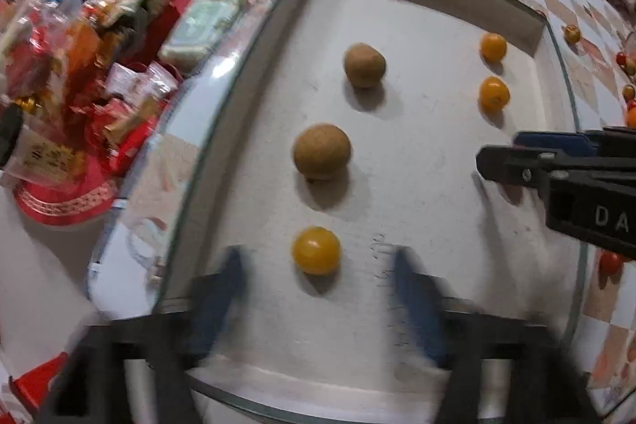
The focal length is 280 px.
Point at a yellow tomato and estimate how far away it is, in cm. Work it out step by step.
Pixel: (317, 250)
Edges: (313, 276), (319, 226)
Size in pixels = sqrt((319 - 313)^2 + (276 - 226)^2) = 50 px
Real size: about 2.1 cm
Distance = focal length * real size / size in pixels = 280 * 2.1 / 50 = 11.8 cm
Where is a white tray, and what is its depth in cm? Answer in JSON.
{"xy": [428, 18], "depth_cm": 17.5}
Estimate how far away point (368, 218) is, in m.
0.133
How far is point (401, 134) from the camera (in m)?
0.146
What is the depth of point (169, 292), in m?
0.098
